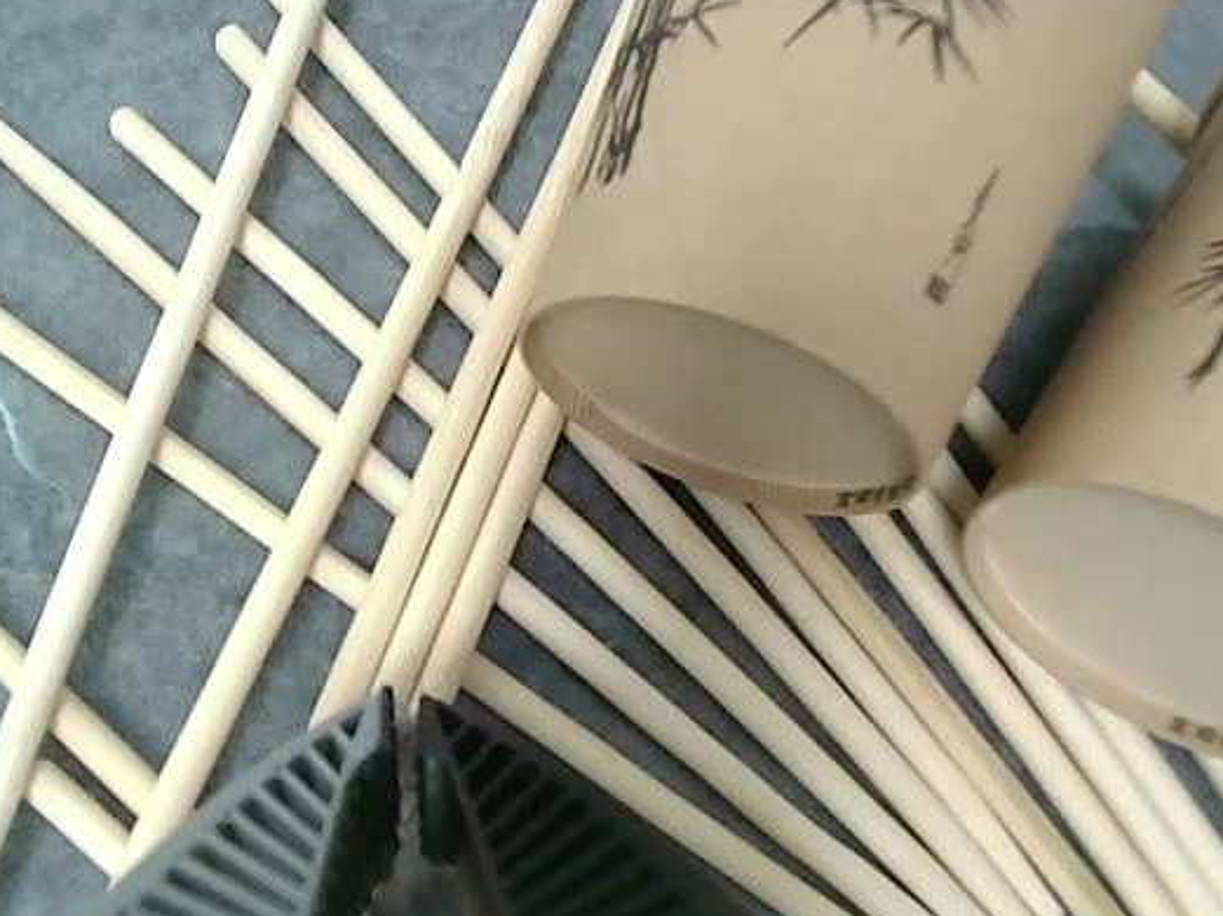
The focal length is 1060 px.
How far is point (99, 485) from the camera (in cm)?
14.9
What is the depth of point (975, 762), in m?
0.153
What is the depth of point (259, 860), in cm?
9.7
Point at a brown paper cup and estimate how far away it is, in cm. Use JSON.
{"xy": [825, 191], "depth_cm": 10.5}
